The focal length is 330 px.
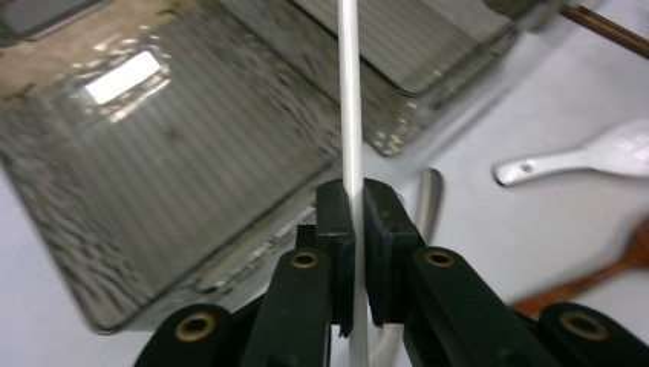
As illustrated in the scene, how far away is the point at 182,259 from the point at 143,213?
47mm

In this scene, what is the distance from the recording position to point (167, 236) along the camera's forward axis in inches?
8.93

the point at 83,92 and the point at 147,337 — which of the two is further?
the point at 83,92

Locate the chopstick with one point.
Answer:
(349, 115)

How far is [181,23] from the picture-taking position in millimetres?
306

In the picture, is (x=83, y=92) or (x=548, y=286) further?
(x=83, y=92)

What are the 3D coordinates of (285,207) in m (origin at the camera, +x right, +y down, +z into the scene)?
(-0.027, 0.016, 0.234)

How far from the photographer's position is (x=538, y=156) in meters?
0.241

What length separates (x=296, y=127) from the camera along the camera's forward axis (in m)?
0.260

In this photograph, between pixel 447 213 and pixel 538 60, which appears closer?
pixel 447 213

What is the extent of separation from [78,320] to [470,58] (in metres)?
0.290

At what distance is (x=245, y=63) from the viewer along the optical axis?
285 mm

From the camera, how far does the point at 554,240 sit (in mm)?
228

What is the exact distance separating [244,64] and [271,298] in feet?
0.862

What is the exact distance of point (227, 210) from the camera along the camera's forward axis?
23.5 centimetres

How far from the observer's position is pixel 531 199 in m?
0.240

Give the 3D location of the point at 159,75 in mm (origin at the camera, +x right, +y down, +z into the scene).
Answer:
(-141, -93, 283)
